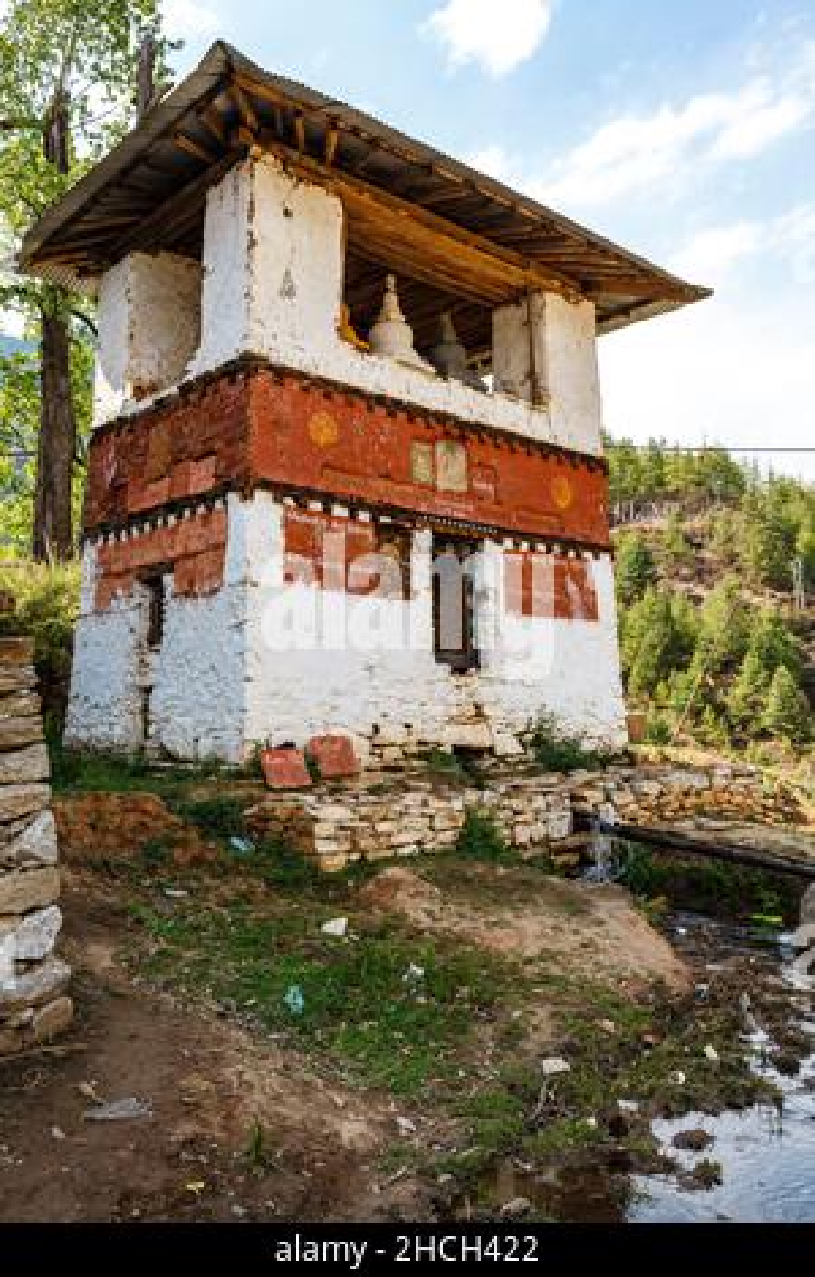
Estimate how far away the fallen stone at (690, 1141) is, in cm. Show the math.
Opposite edges: (672, 1139), (713, 1139)
True span ≈ 20.9 cm
Span in the image = 713 − 672 = 41 px
Focal length ≈ 880 px
Depth = focal length × true span / span in the image = 880 × 20.9 / 41 = 448.6 cm
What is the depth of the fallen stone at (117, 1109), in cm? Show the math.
Opposite edges: (85, 1116), (149, 1105)
True span ≈ 29.6 cm
Span in the image = √((149 − 85)² + (1116 − 1105)²) = 65 px
Depth = focal length × true span / span in the image = 880 × 29.6 / 65 = 400.7 cm
